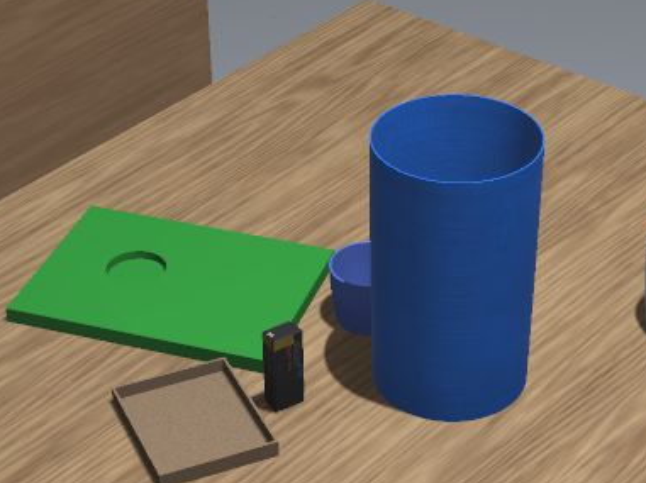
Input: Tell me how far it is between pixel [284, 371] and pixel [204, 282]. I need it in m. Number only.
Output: 0.139
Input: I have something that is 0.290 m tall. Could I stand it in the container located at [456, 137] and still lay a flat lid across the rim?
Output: no
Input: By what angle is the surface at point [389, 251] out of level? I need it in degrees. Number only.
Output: 89
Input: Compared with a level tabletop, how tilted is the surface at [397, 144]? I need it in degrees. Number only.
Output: 90
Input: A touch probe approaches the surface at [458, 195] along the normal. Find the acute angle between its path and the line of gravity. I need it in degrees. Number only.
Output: 90
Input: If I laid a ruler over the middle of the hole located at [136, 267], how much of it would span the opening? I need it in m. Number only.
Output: 0.042
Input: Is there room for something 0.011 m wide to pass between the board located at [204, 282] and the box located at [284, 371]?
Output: yes
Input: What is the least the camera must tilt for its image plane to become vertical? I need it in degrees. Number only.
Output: 34
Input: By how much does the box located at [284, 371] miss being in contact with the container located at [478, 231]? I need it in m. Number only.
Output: 0.047
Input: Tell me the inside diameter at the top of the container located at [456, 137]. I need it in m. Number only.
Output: 0.101
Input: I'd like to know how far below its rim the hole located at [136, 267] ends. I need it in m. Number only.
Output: 0.007
